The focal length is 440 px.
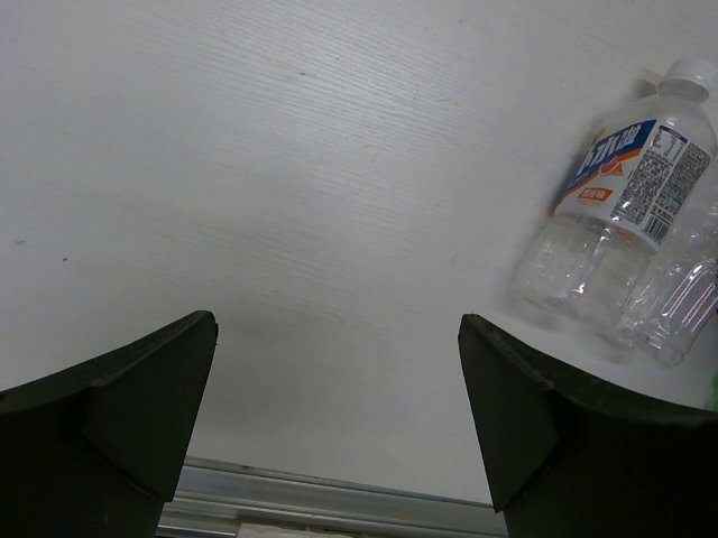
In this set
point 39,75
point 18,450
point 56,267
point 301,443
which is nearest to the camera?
point 18,450

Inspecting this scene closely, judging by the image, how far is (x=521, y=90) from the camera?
1.045 ft

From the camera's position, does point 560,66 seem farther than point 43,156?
Yes

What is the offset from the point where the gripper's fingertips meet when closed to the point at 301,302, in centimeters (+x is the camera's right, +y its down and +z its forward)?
(-3.1, 0.4, 17.4)

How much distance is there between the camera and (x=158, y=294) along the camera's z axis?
306 millimetres

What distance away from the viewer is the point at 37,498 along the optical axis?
2.72 inches

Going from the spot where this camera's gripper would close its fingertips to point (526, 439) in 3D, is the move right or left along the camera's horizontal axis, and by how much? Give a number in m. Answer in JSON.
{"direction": "right", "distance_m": 0.042}

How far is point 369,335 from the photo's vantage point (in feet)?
1.108

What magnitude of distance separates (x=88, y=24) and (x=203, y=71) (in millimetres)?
71

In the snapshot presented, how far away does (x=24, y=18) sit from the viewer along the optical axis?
261mm

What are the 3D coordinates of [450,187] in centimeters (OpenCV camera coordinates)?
(7.4, -6.3, 32.5)

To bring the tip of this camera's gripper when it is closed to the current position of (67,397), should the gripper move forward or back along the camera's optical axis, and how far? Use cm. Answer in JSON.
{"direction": "back", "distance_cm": 7.2}

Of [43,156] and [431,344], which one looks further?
[431,344]

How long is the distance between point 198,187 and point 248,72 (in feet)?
0.272

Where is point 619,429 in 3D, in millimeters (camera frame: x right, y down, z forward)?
(37, 21, 59)

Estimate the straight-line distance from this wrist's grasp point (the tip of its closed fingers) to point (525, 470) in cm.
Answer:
7.6

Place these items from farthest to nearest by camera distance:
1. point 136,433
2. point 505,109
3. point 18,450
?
point 505,109, point 136,433, point 18,450

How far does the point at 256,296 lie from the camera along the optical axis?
1.042 ft

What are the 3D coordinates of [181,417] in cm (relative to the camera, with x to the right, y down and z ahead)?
(-4.8, 4.1, 12.3)

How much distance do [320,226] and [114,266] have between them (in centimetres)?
14.2

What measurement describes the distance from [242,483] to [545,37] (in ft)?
1.337

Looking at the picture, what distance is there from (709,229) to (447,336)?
21.8cm

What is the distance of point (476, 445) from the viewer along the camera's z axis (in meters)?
0.375

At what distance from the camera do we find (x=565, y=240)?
31.5 centimetres

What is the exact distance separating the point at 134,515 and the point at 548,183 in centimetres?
33.6

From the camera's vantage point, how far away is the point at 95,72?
27.2 cm
